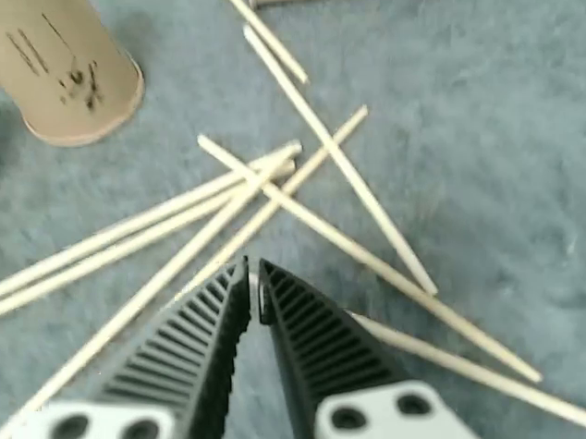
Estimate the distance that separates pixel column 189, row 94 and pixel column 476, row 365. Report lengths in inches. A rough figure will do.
8 in
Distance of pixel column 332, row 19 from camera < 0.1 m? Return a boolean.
false
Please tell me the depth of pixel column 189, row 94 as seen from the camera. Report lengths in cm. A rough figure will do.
25 cm
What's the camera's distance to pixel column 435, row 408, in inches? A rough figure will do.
3 in
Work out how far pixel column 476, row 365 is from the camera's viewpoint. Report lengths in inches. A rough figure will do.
7 in
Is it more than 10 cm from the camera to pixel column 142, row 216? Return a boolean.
true
